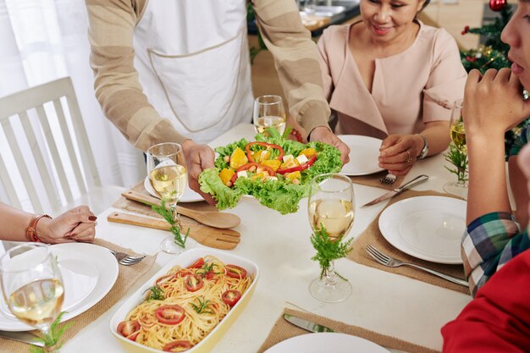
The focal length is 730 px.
1. How much distance separates the camera from the spoon at (190, 212)?
149 cm
2. How much distance separates the camera from the wine glass at (335, 225)?
122 cm
3. How much distance separates the camera from the silver fork at (399, 263)?
130 cm
4. How much distance separates the camera from the wooden salad server at (195, 230)?
144 cm
